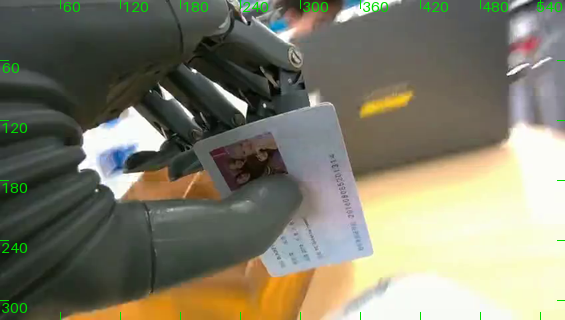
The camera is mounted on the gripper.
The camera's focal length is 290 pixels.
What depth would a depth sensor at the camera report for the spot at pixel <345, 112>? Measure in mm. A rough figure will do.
436 mm

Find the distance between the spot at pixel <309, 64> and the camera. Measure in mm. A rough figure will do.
410 mm

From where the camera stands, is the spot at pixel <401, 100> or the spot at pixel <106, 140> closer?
The spot at pixel <401, 100>

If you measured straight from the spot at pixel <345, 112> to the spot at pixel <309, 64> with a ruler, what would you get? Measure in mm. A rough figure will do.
89 mm

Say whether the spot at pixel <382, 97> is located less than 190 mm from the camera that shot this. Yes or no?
No

